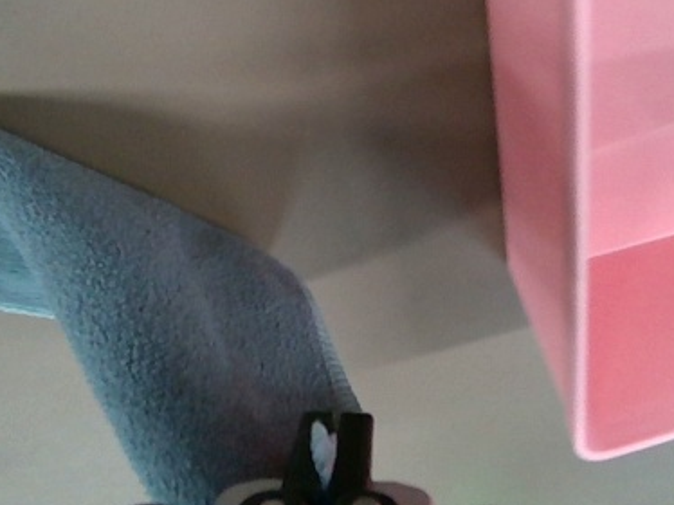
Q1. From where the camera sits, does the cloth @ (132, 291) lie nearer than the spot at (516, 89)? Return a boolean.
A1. true

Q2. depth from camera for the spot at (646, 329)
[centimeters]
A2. 30.7 cm

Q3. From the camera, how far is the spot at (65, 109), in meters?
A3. 0.255 m

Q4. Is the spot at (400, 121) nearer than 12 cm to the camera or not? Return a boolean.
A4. false

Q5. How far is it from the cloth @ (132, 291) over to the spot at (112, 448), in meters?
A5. 0.205 m

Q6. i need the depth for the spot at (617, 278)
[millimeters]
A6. 330 mm

